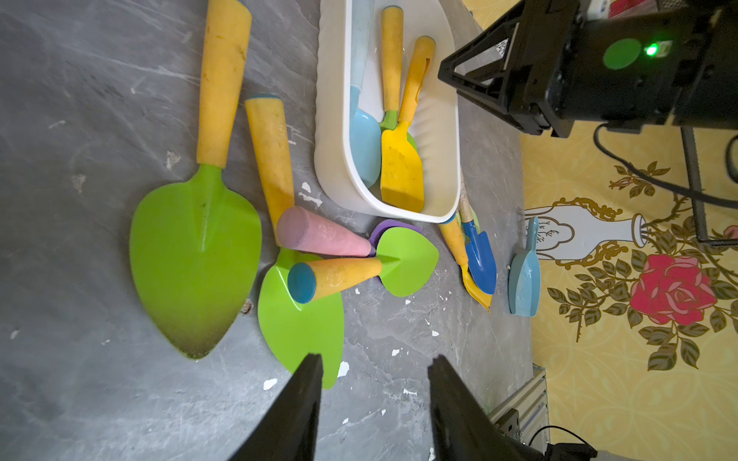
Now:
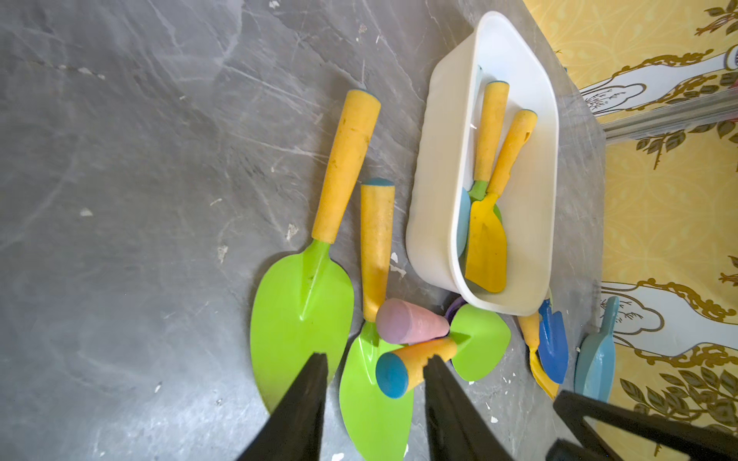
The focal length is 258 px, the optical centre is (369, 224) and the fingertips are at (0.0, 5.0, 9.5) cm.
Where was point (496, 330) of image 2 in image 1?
[424, 250]
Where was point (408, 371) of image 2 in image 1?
[315, 274]
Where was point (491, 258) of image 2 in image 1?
[408, 183]
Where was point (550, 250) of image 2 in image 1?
[458, 167]
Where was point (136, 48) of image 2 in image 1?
out of view
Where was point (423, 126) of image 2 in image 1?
[317, 52]
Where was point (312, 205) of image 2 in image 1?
[193, 131]
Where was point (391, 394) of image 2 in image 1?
[302, 299]
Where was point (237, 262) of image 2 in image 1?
[102, 192]
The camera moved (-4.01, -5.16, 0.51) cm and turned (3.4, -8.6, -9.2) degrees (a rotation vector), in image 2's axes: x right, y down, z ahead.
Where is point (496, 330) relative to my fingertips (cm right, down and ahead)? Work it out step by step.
In image 1: (424, 250)
Lens distortion: small, but non-square pixels can throw off triangulation
Estimated depth ≈ 30.0 cm
Right of the camera ≈ 14.9 cm
Down from the camera ≈ 11.6 cm
From the fingertips = (right, down, depth) − fingertips = (14.9, 11.6, 30.0) − (0.0, 5.0, 9.5) = (14.9, 6.6, 20.5) cm
Between the fingers? no
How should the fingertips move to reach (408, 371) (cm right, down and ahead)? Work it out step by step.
In image 1: (315, 274)
Lens distortion: small
Corrected for the turn = (315, 274) rotated by (-3.4, 8.6, 9.2) degrees = (346, 283)
Disparity in y = 283 − 371 = -88 px
Pixels from centre = 283 − 224 = 59 px
Depth = (focal length × move down − pixels from centre × move ahead) ÷ disparity = (258 × (-5.16) − 59 × 0.51) ÷ (-88) = (-1331.28 − 30.09) ÷ (-88) = -1361.37 ÷ (-88) = 15.5 cm
Right of the camera ≈ 2.3 cm
Down from the camera ≈ 8.3 cm
From the fingertips = (right, down, depth) − fingertips = (2.3, 8.3, 15.5) − (0.0, 5.0, 9.5) = (2.3, 3.3, 6.0) cm
Between the fingers? no
